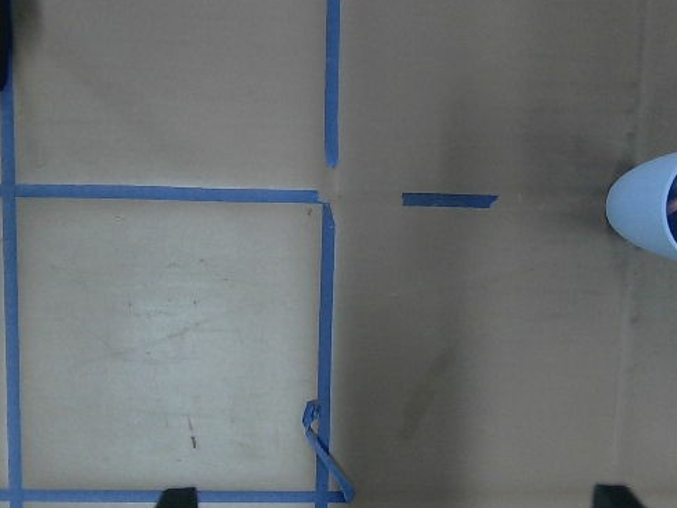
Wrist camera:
Q1. Measure the spot at (326, 460) to the spot at (459, 399), straight line. (in cm)
A1. Roughly 11.6 cm.

Q2. distance camera the spot at (96, 332)
(in cm)
A2. Roughly 49.6 cm.

Q3. Depth of the spot at (333, 203) from the viewer in cm?
A3. Roughly 49.0 cm.

Q4. distance from the spot at (333, 203) to the spot at (340, 147) in cm?
A4. Roughly 4.2 cm.

Q5. How far is the spot at (326, 460) from where the picture was taken in cm?
A5. Roughly 50.6 cm.

Q6. How long would a straight line from the spot at (96, 332) to the spot at (329, 271) be in cm?
A6. Roughly 18.5 cm.

Q7. depth of the spot at (132, 160)
(in cm)
A7. Roughly 48.4 cm.

